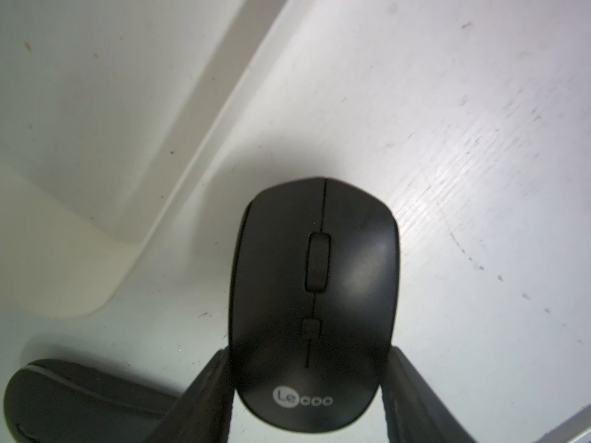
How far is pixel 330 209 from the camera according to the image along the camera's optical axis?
0.288 feet

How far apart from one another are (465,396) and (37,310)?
9.74 inches

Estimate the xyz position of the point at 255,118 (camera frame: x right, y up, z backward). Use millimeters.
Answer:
(-17, 41, -107)

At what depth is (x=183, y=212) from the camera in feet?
0.398

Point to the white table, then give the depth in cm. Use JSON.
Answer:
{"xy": [498, 153], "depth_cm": 10.4}

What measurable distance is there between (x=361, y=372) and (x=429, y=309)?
65 mm

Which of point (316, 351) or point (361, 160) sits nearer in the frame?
point (316, 351)

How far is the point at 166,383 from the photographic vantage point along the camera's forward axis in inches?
6.01

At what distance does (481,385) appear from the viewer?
0.464 feet

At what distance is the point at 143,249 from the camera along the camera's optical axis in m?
0.128

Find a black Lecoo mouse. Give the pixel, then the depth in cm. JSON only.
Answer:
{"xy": [316, 299], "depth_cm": 8.6}

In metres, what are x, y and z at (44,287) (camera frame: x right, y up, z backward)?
(-0.130, -0.032, -0.139)

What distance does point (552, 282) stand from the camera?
121 millimetres

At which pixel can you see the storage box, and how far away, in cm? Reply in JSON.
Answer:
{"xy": [48, 268], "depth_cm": 13.5}

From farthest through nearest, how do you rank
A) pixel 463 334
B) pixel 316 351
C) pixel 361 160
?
pixel 463 334 > pixel 361 160 > pixel 316 351

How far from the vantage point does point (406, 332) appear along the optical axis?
0.134 metres

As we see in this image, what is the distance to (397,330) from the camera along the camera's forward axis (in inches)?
5.27

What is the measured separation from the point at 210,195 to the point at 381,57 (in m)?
0.092

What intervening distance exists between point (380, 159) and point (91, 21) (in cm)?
12.7

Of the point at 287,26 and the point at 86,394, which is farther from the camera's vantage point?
the point at 86,394
